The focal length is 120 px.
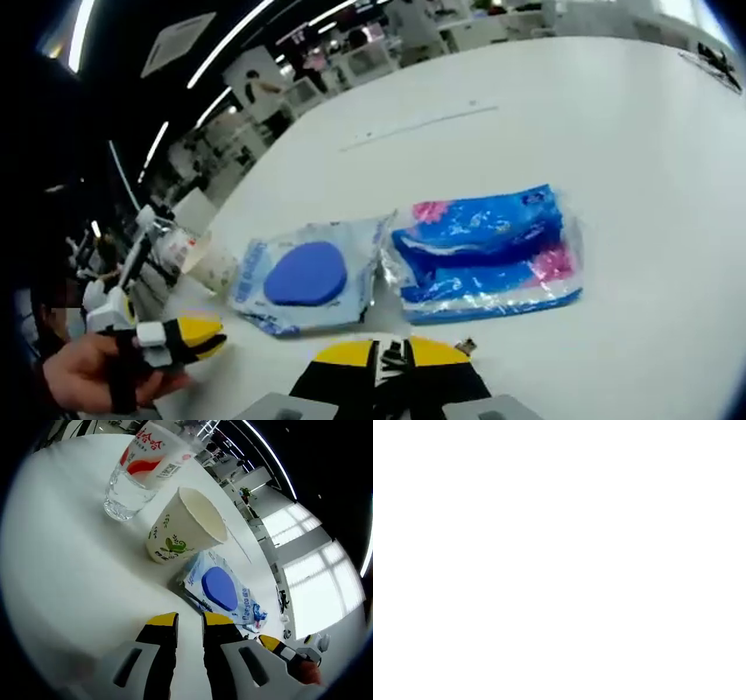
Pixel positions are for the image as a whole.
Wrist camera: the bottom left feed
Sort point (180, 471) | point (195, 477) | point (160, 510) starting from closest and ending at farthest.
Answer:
1. point (160, 510)
2. point (180, 471)
3. point (195, 477)

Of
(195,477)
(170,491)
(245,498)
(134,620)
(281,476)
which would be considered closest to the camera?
(134,620)

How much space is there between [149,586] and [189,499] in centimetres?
10.3

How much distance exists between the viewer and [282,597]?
1248mm

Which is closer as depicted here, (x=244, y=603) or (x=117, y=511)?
(x=117, y=511)

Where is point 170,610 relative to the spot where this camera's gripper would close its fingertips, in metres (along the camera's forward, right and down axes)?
(0.013, -0.021, 0.012)

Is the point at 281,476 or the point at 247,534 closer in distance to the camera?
the point at 247,534

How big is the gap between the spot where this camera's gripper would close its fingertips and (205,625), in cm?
4.2

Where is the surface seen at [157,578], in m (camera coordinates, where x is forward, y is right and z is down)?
(0.143, -0.039, 0.023)

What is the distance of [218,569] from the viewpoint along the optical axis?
227 mm

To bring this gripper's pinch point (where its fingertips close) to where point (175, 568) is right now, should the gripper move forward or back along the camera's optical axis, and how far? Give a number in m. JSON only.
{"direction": "forward", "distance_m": 0.046}

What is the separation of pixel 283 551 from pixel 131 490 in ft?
11.561

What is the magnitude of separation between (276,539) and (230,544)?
3696 millimetres

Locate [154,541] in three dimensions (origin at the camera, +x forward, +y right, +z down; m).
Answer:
(0.128, -0.039, -0.019)

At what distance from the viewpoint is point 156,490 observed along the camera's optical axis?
11.1cm

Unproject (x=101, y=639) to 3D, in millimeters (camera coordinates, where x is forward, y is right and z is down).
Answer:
(69, -78, 71)

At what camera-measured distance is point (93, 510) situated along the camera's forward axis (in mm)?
106

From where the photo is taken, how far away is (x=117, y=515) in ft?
0.386

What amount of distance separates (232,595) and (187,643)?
0.139 m

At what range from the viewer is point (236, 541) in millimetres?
443

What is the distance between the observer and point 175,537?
0.110m

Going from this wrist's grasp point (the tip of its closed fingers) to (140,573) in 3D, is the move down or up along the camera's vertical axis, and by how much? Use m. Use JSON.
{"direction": "up", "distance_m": 0.034}

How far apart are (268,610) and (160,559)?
25.62 inches

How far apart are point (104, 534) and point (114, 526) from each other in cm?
1.8

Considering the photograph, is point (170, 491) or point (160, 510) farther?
point (170, 491)

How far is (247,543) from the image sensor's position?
606mm

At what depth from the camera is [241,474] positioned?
14.767 feet
